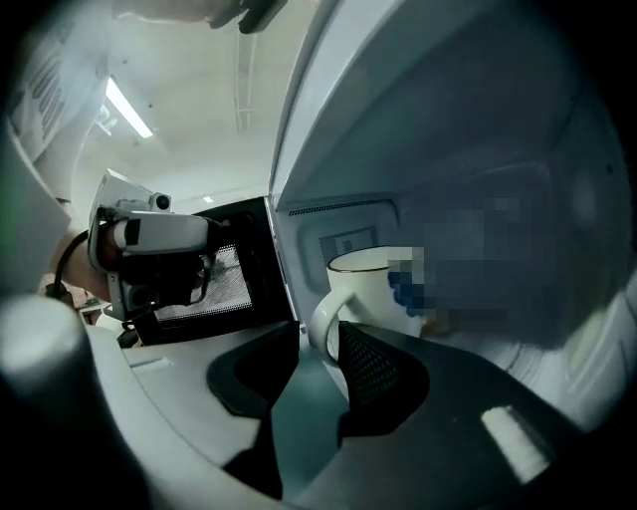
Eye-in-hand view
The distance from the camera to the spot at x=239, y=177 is 257.5cm.
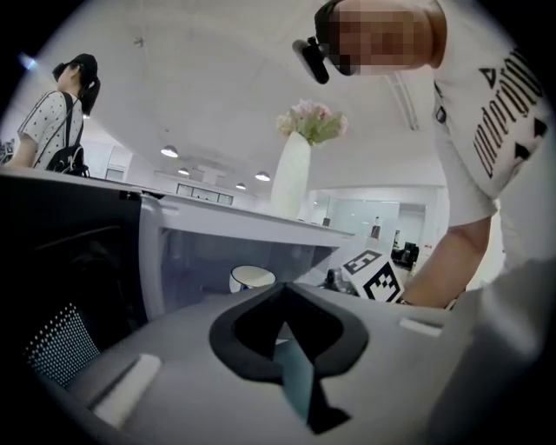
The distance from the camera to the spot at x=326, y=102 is 197.8cm.
